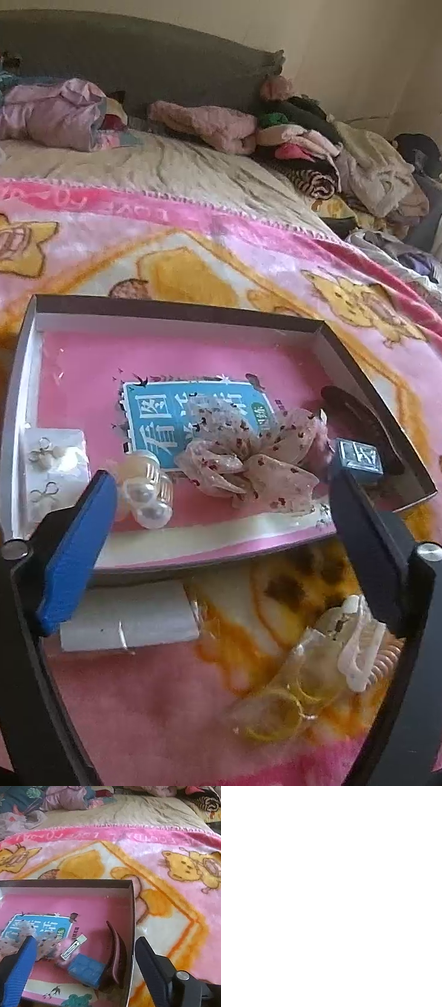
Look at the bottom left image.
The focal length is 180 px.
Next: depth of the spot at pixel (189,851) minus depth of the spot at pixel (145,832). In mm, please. -121 millimeters
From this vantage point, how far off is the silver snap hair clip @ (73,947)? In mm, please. 221 millimeters
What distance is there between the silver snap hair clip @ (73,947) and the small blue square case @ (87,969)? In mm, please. 38 millimeters
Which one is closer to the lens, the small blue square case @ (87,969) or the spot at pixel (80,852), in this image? the small blue square case @ (87,969)
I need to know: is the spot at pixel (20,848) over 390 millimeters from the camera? yep
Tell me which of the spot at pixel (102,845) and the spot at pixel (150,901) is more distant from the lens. the spot at pixel (102,845)
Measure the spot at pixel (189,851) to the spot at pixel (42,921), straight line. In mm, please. 440 millimeters
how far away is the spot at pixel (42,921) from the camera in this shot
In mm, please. 291 millimeters
